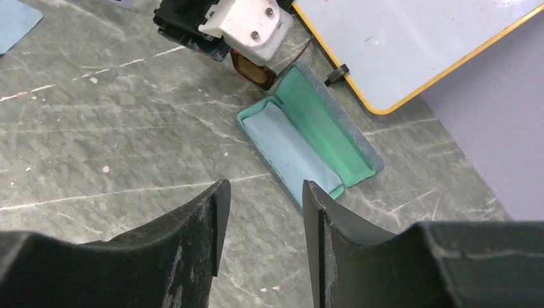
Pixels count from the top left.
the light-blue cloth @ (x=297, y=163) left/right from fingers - 31 millimeters to the right
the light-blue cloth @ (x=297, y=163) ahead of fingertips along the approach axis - 140 millimeters
